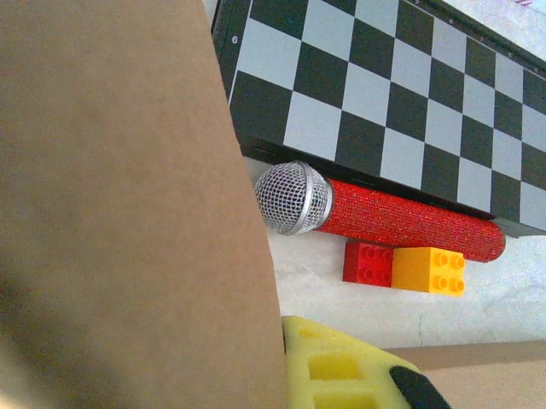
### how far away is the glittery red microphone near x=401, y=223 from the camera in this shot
about 24.8 centimeters

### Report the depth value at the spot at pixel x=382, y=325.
about 27.9 centimeters

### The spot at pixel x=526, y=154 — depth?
about 31.7 centimeters

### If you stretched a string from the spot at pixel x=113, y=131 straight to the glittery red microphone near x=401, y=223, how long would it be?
about 23.7 centimeters

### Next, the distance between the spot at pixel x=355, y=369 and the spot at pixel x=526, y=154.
about 35.0 centimeters

